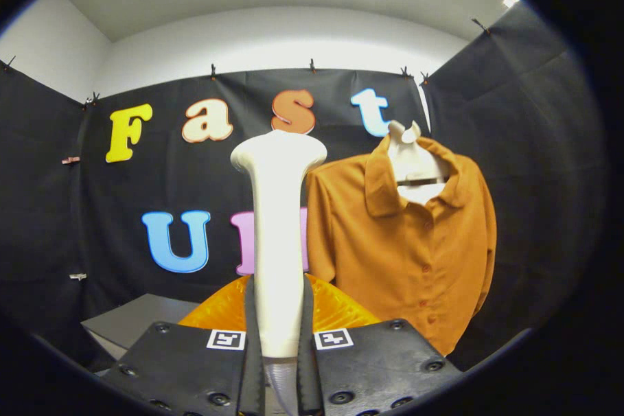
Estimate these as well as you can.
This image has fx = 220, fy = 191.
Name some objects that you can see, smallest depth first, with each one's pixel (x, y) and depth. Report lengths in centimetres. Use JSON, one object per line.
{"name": "orange shirt", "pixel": [430, 266], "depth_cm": 32.4}
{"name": "blue letter U", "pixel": [157, 224], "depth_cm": 84.0}
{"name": "pink letter", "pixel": [244, 221], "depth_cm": 87.3}
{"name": "yellow letter F", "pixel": [125, 128], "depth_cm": 88.3}
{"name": "black curtain", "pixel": [165, 171], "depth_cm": 88.5}
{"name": "cream letter A", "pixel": [209, 119], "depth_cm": 95.2}

